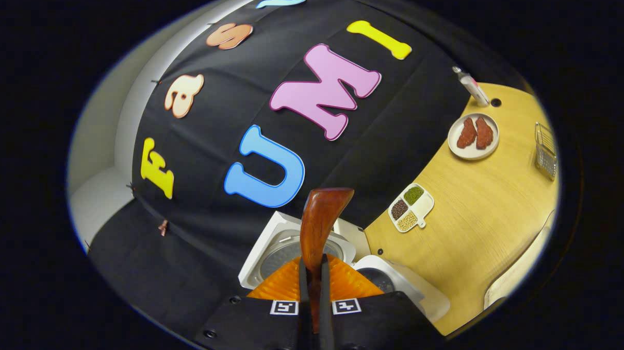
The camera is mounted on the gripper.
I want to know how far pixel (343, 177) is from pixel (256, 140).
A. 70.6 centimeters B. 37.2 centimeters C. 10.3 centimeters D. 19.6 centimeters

B. 37.2 centimeters

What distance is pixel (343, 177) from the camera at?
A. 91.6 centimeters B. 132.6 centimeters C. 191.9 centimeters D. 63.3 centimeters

D. 63.3 centimeters

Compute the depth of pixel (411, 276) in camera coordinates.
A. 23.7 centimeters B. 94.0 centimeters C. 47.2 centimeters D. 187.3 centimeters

A. 23.7 centimeters

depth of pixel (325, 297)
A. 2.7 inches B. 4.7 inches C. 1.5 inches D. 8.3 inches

A. 2.7 inches

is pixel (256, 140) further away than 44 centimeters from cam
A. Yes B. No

A. Yes

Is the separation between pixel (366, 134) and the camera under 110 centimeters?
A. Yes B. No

A. Yes

